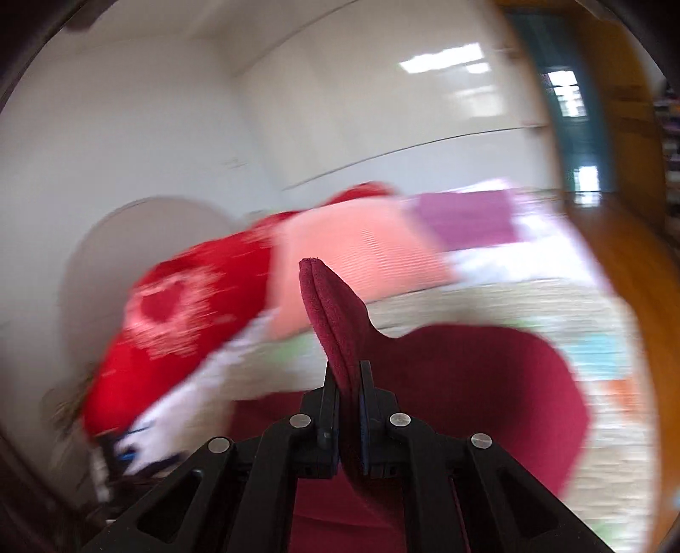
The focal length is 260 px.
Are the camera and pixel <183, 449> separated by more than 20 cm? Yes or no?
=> Yes
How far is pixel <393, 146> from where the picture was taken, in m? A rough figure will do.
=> 1.64 m
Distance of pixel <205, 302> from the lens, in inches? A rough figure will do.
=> 24 in
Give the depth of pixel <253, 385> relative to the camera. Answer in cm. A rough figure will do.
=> 48 cm
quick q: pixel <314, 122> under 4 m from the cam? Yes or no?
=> Yes
